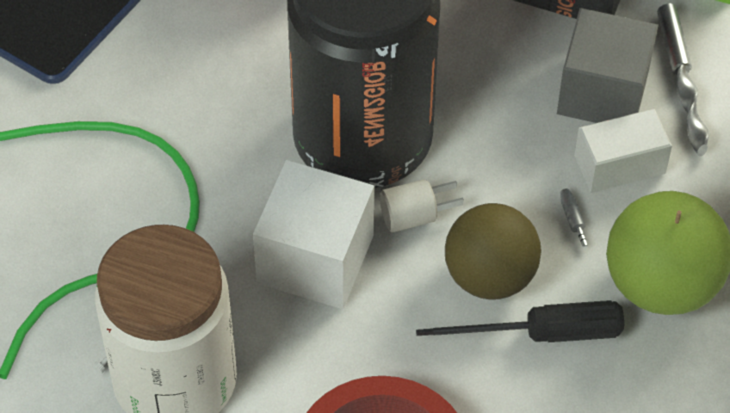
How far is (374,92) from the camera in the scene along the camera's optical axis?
1156 millimetres

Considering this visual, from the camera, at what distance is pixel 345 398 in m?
1.139

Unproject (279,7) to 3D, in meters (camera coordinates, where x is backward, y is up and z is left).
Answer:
(-1.323, 0.130, 0.056)

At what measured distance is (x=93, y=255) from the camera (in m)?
1.218

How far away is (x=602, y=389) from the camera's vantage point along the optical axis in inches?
46.07

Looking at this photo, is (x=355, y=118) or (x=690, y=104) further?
(x=690, y=104)

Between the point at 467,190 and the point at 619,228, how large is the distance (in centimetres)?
11.5

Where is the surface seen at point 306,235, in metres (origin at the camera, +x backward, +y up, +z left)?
(-1.162, -0.017, 0.033)

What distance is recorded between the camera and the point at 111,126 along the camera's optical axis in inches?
49.76

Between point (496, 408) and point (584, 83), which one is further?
point (584, 83)

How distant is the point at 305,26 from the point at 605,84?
0.680 feet

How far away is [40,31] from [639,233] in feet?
1.356

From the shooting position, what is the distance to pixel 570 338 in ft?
3.856

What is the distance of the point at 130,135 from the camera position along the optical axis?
1.267 m

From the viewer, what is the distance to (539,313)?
3.848 ft

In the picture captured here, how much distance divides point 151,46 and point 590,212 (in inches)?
11.95
